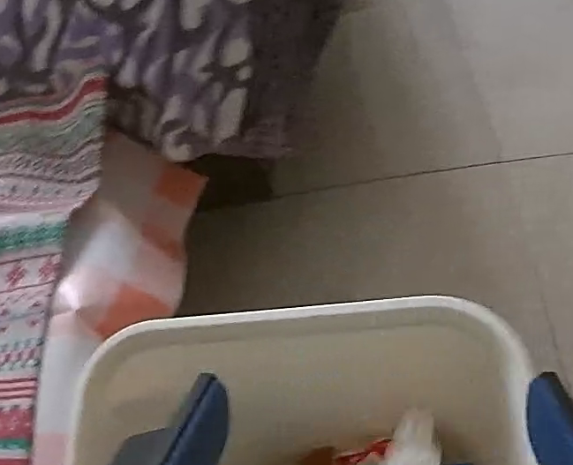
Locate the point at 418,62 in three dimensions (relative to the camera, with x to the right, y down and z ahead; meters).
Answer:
(0.185, -0.250, 0.750)

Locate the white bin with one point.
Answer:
[293, 328]

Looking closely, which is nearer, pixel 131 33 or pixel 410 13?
pixel 131 33

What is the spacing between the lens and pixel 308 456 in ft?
1.366

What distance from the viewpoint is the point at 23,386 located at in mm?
271

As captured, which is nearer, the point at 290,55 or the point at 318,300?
the point at 290,55

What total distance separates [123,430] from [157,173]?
262 mm

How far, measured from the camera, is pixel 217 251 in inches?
24.98

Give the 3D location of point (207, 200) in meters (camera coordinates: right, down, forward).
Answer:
(-0.097, -0.039, 0.659)

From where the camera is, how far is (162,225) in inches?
17.86

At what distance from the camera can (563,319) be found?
1.584ft

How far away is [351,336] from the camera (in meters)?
0.259

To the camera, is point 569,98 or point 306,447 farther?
point 569,98

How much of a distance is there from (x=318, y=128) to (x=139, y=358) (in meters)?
0.493

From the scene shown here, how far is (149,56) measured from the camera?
1.344 feet

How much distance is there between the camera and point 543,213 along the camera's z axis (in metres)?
0.558

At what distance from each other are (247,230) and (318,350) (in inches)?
15.05

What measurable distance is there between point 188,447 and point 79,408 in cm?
19.1
